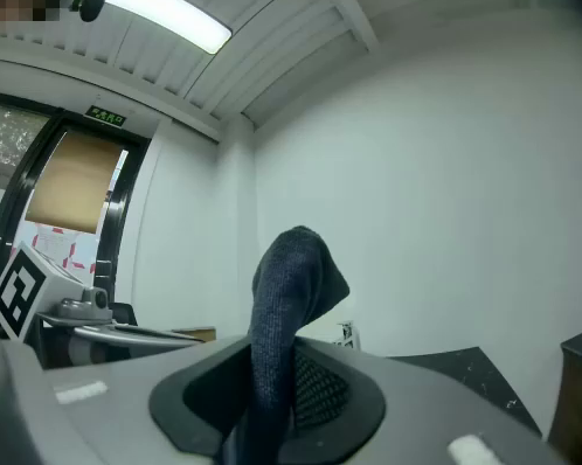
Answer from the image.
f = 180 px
Depth to pixel (173,233), please. Use a full sentence.
From the viewpoint of this photo, pixel (173,233) is 100.4 cm away.
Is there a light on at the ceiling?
Yes, it is on.
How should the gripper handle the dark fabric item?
Pinch it gently but firmly so the soft fabric does not slip or snag.
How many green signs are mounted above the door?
There is one green sign above the door.
Does pixel (235,228) sit beyond the 80 cm mark from the camera? Write 1 for yes and 0 for no.
1
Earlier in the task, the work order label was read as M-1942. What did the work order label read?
M-1942
In this picture, how far from the camera is pixel (314,251)? Tell me briefly.
Measured from the camera, pixel (314,251) is 11.2 cm away.
How do the cloth at (286,307) and the spot at (347,335) compare, which is closer to the camera? Use a full sentence.
Between the cloth at (286,307) and the spot at (347,335), the lens is nearest to the cloth.
